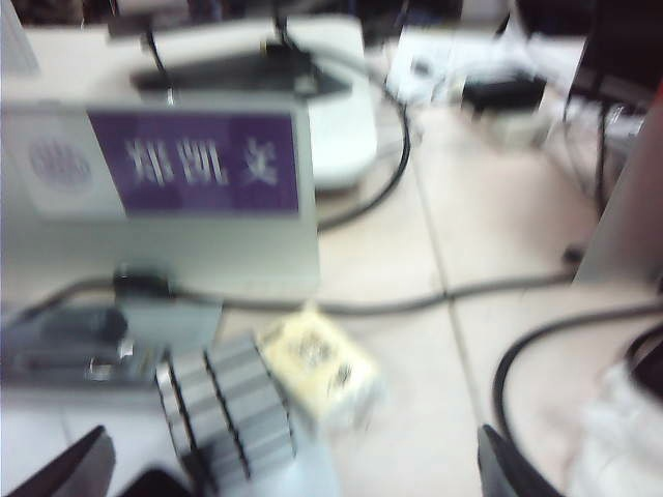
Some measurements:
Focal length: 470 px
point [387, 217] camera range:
18.9 inches
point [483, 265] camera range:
16.6 inches
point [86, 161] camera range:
11.7 inches
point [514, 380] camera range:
12.9 inches
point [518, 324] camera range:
14.5 inches
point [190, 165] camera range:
11.7 inches
